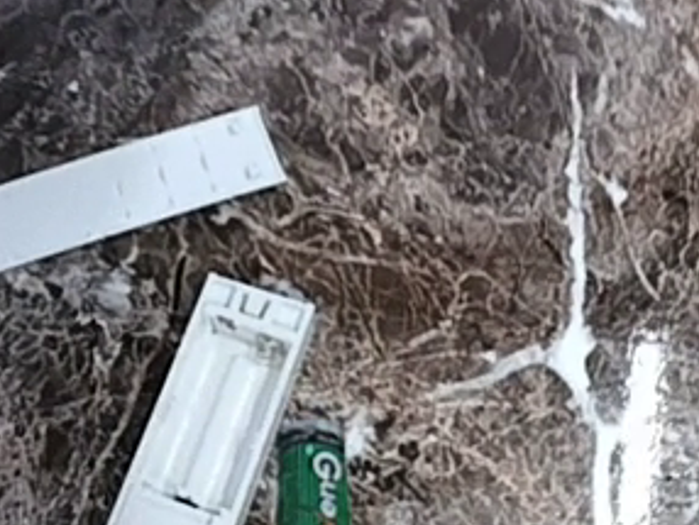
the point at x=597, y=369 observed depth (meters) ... 0.234
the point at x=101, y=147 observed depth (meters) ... 0.257
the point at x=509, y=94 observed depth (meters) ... 0.272
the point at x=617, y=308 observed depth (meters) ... 0.242
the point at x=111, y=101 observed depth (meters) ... 0.264
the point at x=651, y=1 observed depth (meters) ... 0.293
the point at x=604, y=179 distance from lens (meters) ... 0.260
